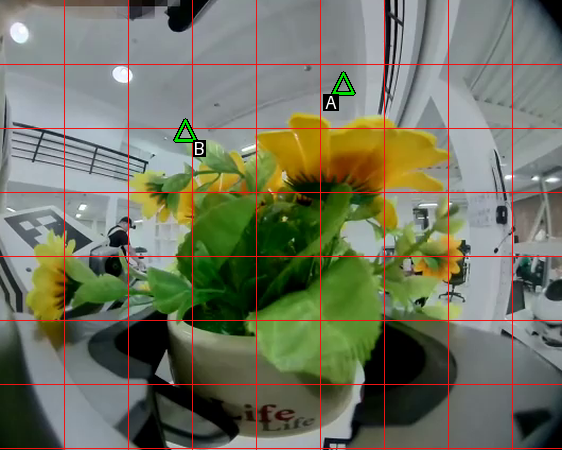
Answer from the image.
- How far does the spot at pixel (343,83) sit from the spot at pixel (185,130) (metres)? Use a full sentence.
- As the crow flies, the spot at pixel (185,130) to the spot at pixel (343,83) is 5.67 meters.
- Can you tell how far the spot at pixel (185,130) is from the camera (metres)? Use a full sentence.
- From the lens, the spot at pixel (185,130) is about 4.76 meters away.
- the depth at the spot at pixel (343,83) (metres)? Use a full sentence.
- From the viewpoint of this photo, the spot at pixel (343,83) is 3.96 meters away.
